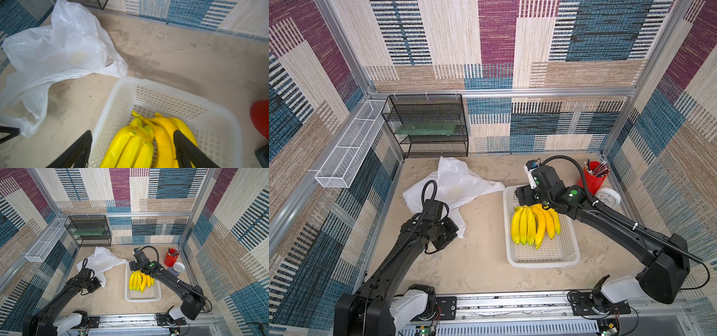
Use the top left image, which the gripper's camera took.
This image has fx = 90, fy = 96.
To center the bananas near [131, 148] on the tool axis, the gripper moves 0.6cm left and 13.2cm down.
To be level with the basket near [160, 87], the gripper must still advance 13.5cm.
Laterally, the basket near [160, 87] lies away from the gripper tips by 6.3cm right.
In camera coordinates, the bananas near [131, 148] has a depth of 21.5cm.
